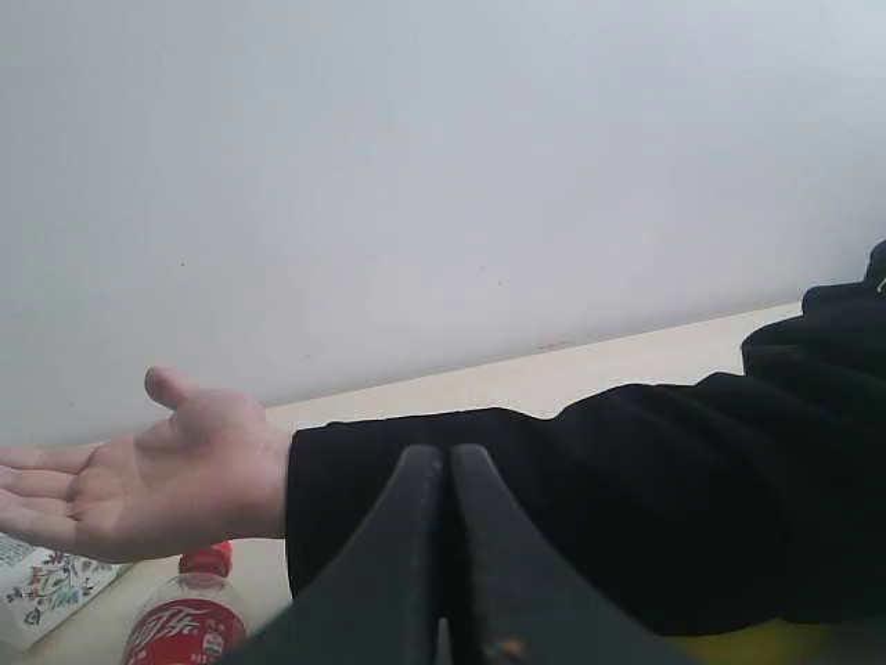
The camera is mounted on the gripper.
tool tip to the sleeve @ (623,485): 17.5 centimeters
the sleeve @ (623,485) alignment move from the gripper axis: right 7.5 centimeters, down 9.1 centimeters
